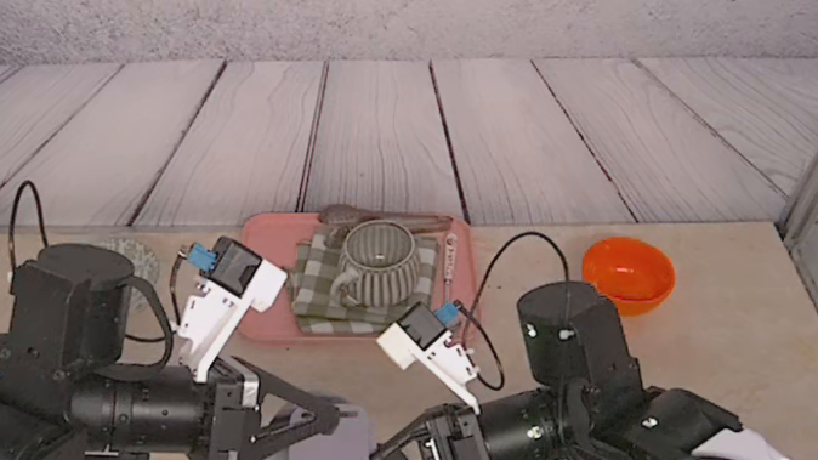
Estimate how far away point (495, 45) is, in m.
1.07
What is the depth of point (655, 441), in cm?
59.6
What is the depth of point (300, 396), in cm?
61.7
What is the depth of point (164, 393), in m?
0.57
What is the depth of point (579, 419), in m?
0.63
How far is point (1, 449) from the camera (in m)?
0.48
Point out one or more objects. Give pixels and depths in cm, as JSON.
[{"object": "striped ceramic cup", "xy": [381, 273], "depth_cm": 108.1}, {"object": "brown wooden spoon", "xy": [342, 214], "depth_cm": 124.0}]
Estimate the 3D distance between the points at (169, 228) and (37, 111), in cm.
24.0
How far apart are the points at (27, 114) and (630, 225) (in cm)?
81.3
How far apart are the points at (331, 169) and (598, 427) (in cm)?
64.0
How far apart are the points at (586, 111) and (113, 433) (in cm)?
80.6
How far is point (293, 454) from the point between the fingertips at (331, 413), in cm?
3.9
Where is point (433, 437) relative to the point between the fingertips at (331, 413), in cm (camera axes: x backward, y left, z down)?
-2.7, -7.4, 2.1
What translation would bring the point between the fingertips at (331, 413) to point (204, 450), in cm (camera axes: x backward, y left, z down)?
7.1, 8.0, 1.4
